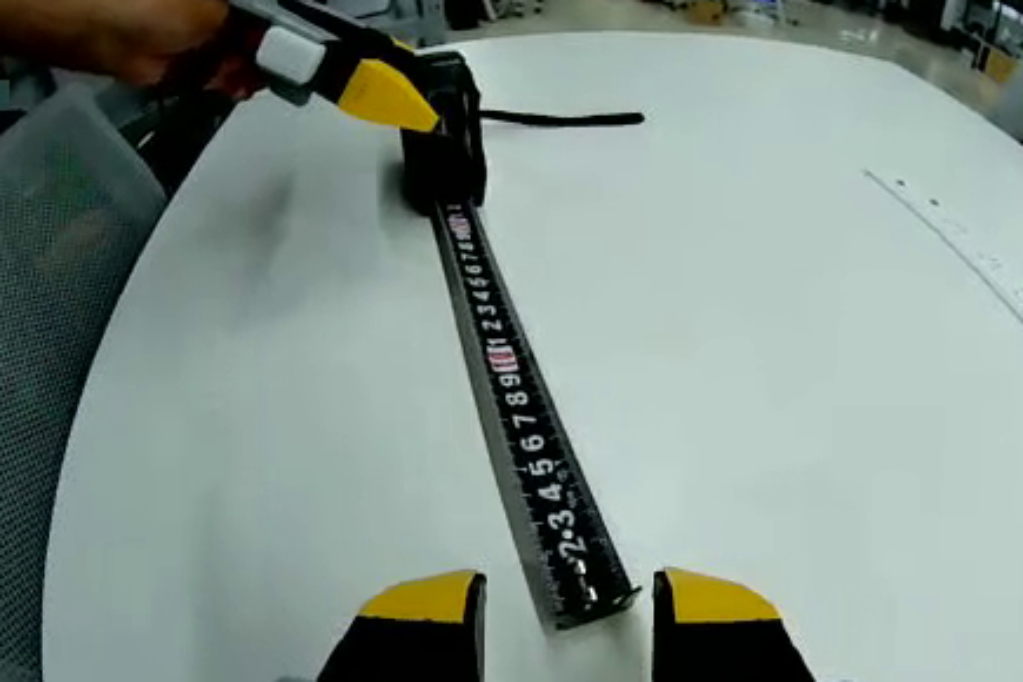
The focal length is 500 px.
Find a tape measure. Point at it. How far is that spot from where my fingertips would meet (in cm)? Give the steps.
Where the fingertips would meet: pixel (586, 559), depth ~ 12.5 cm
Tape measure: pixel (572, 565), depth ~ 13.4 cm
Ahead = object depth - fingertip depth = 13.4 - 12.5 = 0.9 cm
Right of the fingertips ~ -0.4 cm
Down from the fingertips ~ 0.6 cm
Total distance = sqrt(ahead**2 + right**2 + down**2) = sqrt(0.9**2 + (-0.4)**2 + 0.6**2) = 1.2 cm
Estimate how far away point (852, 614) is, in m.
0.13
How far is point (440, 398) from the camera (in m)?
0.19
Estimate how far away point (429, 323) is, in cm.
21.7
